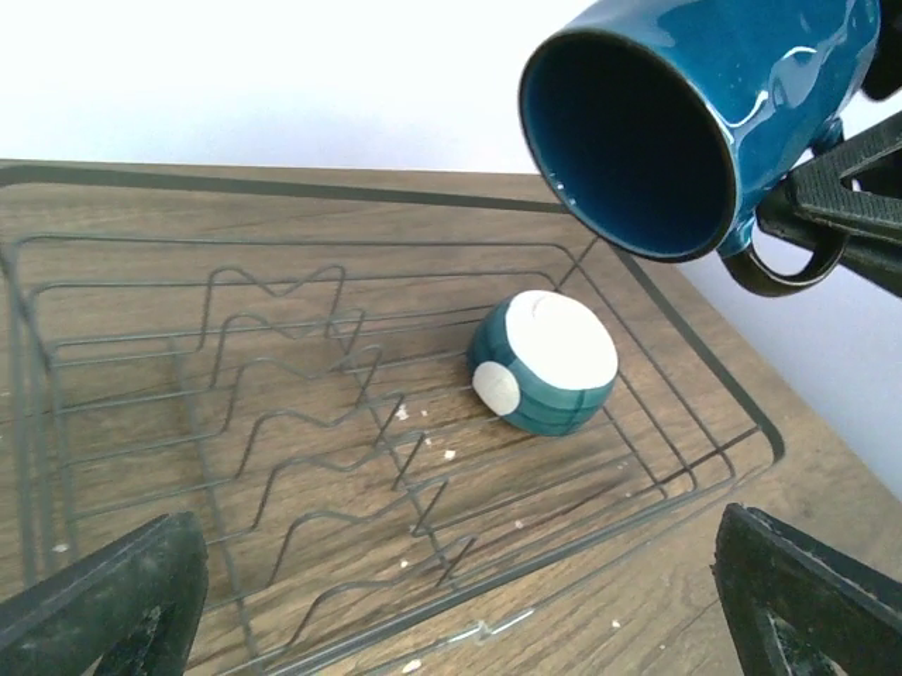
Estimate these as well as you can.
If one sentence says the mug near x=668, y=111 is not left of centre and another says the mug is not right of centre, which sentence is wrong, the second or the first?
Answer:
the second
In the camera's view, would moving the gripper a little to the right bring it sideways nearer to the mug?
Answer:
yes
